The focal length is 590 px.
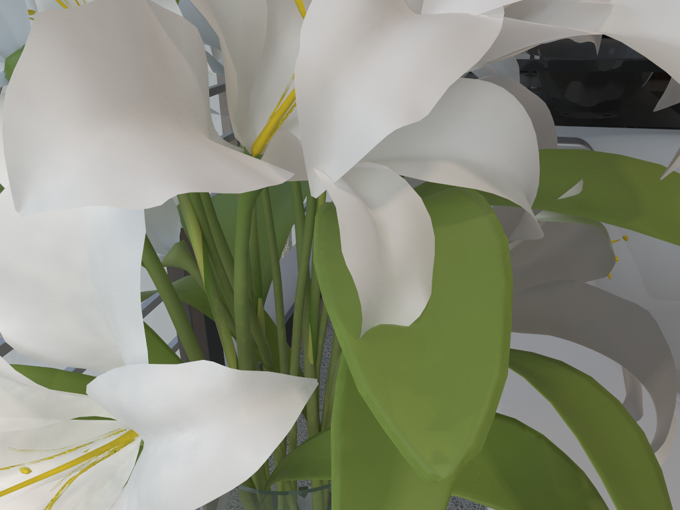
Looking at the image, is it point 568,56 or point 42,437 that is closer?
point 42,437

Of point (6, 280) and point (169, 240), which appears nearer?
point (6, 280)

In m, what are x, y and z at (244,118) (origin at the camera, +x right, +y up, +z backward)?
(-0.03, 0.05, -0.21)

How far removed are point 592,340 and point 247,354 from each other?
0.59 feet

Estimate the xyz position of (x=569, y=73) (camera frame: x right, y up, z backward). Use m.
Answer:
(1.27, 0.97, -3.26)

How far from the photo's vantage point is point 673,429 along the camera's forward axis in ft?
0.95

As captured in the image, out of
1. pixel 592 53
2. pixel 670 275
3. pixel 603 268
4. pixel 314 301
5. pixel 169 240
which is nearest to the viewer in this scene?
pixel 603 268

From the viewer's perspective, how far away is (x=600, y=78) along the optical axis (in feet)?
10.6

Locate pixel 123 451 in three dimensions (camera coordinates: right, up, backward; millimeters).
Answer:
(-95, -88, -257)

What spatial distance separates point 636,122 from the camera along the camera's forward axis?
10.7ft

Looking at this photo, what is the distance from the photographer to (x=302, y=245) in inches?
13.4

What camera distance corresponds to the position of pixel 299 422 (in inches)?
19.1

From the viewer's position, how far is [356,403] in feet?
0.70

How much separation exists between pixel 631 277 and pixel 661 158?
437mm

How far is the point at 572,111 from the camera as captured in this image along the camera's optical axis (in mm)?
3332

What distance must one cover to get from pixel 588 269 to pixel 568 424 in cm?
9

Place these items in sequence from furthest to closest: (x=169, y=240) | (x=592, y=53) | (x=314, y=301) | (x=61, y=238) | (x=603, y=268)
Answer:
(x=592, y=53) → (x=169, y=240) → (x=314, y=301) → (x=603, y=268) → (x=61, y=238)

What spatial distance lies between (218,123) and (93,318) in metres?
1.97

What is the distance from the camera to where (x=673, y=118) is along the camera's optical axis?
3.21 meters

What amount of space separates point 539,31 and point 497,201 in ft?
0.28

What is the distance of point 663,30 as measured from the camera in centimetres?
17

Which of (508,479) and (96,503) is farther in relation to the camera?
(508,479)

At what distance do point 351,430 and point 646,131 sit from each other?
7.57ft
